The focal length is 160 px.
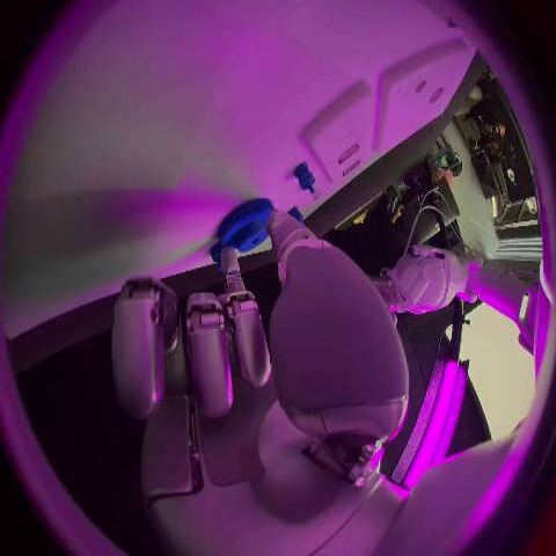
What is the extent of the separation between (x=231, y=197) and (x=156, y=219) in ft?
0.175

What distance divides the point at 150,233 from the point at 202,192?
0.135 feet

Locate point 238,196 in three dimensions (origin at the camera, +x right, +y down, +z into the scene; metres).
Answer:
(-0.027, -0.050, 0.111)

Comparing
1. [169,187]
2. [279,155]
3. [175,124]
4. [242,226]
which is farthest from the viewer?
[242,226]

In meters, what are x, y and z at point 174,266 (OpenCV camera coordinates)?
(-0.101, -0.009, 0.140)

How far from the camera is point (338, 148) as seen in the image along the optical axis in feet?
0.346

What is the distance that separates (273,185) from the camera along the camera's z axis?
0.412 ft

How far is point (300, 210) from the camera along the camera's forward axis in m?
0.214

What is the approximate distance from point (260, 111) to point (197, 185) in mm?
47

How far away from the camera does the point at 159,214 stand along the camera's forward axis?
0.248 ft

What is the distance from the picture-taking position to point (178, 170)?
0.201 feet

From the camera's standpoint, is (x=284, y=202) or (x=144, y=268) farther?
(x=284, y=202)

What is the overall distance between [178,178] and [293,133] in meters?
0.070

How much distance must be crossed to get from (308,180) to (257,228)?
0.057 m

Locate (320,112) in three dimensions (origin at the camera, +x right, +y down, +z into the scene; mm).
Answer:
(28, -80, 72)

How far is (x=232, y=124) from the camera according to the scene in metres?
0.056

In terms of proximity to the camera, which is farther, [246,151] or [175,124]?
[246,151]

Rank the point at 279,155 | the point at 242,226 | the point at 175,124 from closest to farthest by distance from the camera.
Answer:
the point at 175,124
the point at 279,155
the point at 242,226

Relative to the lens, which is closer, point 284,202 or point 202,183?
point 202,183

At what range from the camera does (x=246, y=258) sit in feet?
0.967

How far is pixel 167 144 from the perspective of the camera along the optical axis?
46 millimetres

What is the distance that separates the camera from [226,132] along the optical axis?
0.058 metres

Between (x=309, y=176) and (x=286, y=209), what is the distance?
66 mm
